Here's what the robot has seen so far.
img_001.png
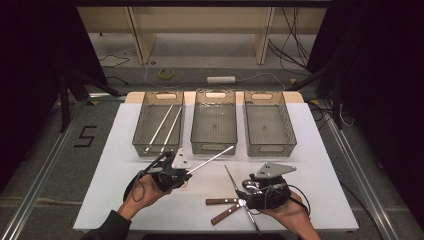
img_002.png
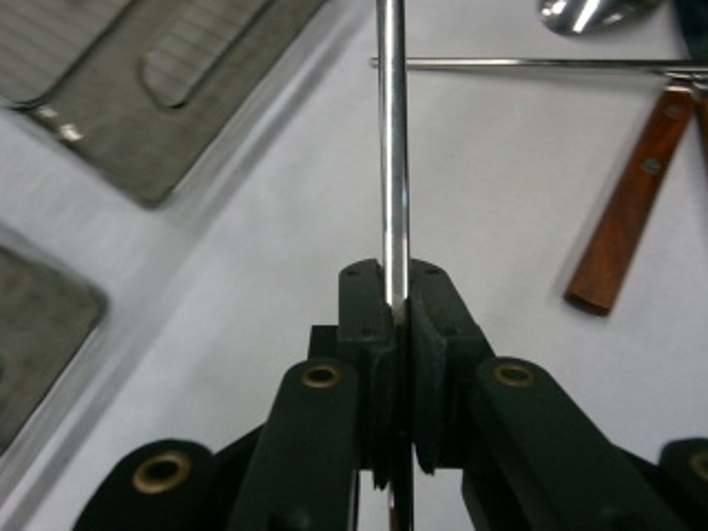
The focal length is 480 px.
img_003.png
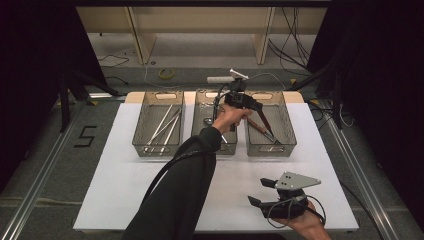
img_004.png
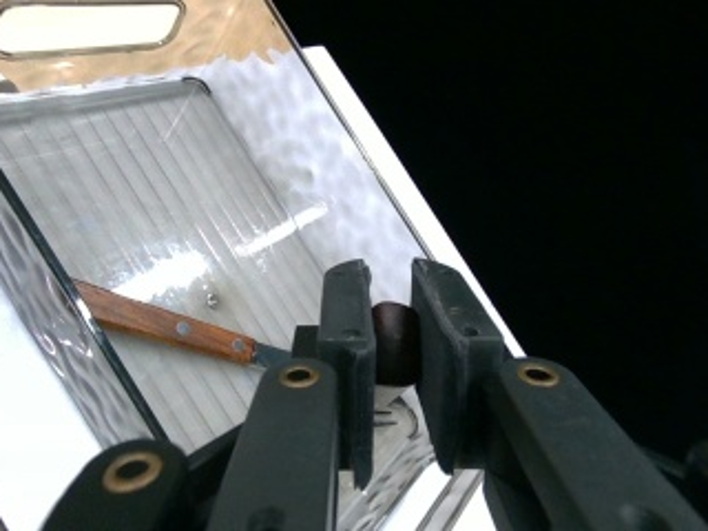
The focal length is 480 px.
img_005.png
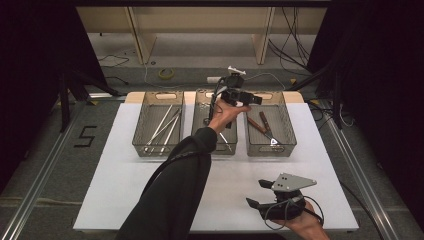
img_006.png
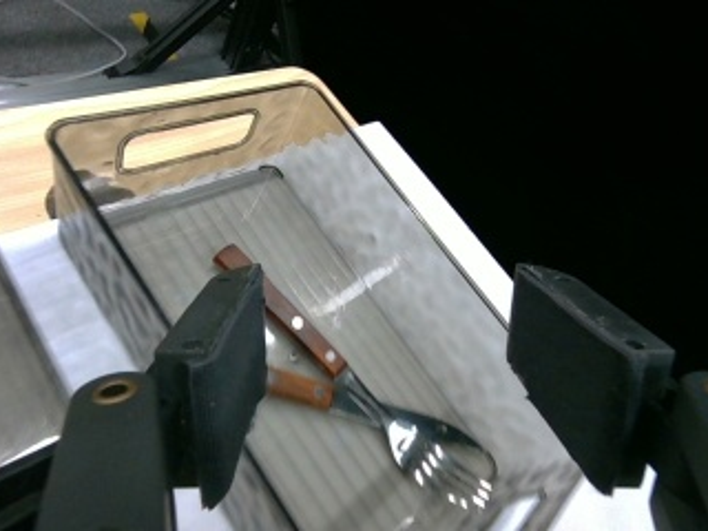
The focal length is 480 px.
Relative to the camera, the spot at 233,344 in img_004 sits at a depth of 22.8 cm.
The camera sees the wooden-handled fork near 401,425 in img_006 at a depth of 28.1 cm.
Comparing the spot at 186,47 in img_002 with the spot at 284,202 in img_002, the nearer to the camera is the spot at 186,47 in img_002.
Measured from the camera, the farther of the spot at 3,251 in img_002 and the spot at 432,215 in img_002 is the spot at 432,215 in img_002.
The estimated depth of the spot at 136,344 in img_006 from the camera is 21.9 cm.
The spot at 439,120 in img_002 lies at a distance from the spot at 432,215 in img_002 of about 4.5 cm.
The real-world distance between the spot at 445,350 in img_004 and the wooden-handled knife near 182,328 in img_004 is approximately 16.6 cm.
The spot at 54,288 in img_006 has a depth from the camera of 23.8 cm.
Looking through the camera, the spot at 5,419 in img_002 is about 17.6 cm away.
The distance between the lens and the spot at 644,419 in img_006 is 7.1 cm.
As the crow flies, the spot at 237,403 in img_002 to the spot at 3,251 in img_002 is 9.4 cm.
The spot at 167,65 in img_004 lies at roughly 26.4 cm from the camera.
